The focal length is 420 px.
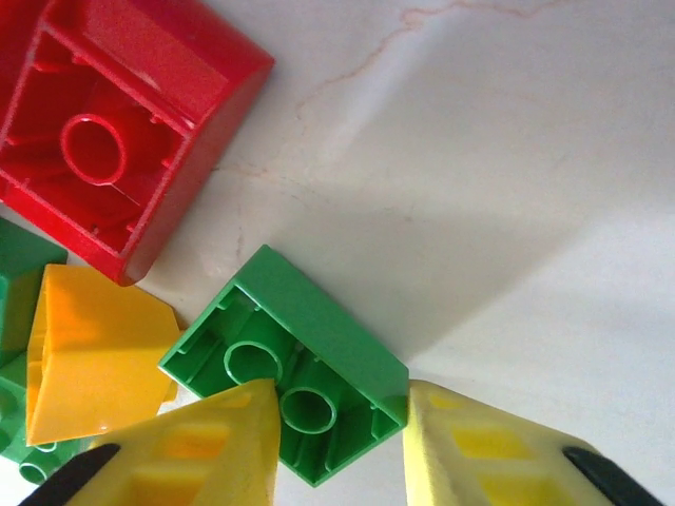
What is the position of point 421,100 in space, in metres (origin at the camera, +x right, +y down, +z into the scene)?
(0.017, -0.031, 0.084)

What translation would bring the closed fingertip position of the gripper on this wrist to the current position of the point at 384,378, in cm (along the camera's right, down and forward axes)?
(1.0, -0.4, 0.2)

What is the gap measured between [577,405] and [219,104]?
109mm

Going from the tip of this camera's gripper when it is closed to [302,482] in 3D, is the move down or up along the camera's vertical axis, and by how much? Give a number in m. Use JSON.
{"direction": "down", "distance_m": 0.039}

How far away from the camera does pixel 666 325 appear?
0.306ft

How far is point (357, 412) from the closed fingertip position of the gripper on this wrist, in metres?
0.01

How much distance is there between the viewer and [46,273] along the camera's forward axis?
0.335ft

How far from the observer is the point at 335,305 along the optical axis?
103 mm

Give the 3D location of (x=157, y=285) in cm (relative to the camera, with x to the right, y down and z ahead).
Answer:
(-4.8, 0.9, 11.2)

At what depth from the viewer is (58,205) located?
8.1 centimetres

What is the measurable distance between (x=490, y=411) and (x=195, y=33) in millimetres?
86

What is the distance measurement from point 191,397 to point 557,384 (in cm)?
10.2

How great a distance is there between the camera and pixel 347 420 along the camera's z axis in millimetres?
102

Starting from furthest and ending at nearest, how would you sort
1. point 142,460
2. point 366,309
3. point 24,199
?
1. point 366,309
2. point 24,199
3. point 142,460

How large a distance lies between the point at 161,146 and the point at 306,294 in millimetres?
44

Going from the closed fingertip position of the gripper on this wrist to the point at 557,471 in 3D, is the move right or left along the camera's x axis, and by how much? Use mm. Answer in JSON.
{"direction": "right", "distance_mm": 30}

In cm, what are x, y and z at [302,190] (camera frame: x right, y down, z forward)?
(-0.8, -1.4, 9.5)

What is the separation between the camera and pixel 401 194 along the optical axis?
92 mm

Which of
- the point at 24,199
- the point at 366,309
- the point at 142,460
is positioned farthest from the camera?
the point at 366,309

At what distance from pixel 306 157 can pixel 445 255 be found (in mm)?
39

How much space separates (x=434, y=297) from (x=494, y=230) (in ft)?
0.07

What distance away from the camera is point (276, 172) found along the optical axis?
9.5cm

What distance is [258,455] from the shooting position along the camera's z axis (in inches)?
2.58

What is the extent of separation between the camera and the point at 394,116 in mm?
86

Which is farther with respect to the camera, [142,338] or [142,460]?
[142,338]

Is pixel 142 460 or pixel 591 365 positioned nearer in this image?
pixel 142 460

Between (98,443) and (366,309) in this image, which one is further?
(366,309)
